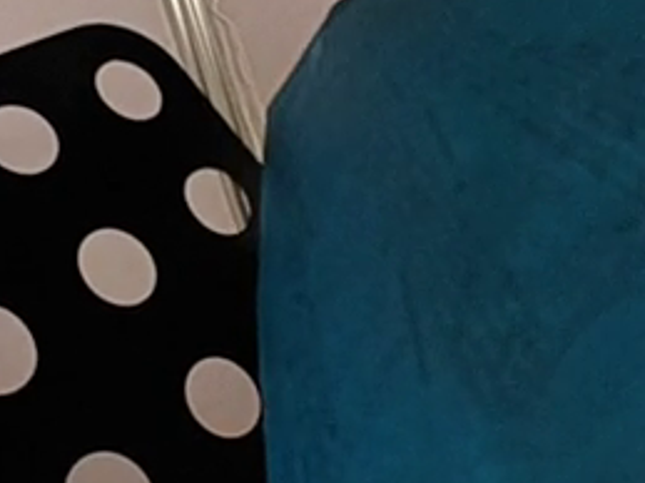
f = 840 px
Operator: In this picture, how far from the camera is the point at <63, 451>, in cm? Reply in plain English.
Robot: The depth is 17.9 centimeters.
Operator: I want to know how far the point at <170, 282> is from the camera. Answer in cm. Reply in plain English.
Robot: 22.2 centimeters, roughly.
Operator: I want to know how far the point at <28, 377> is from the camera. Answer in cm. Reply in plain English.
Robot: I'd say 18.3 centimeters.
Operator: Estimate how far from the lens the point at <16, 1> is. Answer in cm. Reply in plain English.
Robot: Somewhere near 65.4 centimeters.
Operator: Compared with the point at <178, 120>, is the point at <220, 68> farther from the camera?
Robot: Yep
